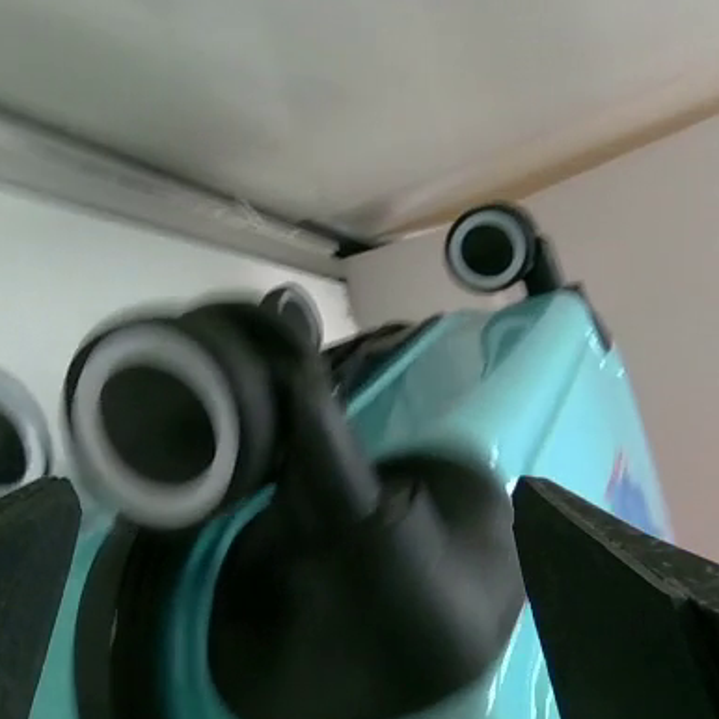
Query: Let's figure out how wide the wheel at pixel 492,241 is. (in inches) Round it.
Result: Around 2 inches.
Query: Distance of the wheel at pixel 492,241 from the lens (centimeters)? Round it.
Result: Around 44 centimeters.
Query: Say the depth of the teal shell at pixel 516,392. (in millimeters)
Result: Around 266 millimeters.
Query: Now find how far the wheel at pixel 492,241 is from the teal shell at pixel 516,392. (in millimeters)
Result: Around 201 millimeters.
